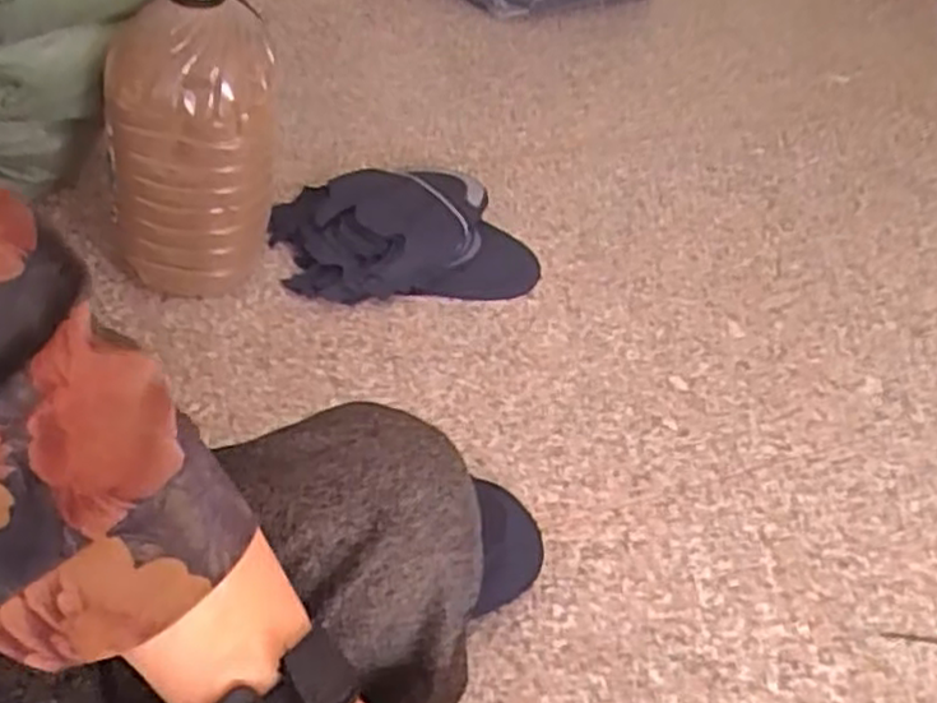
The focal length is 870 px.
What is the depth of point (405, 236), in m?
1.053
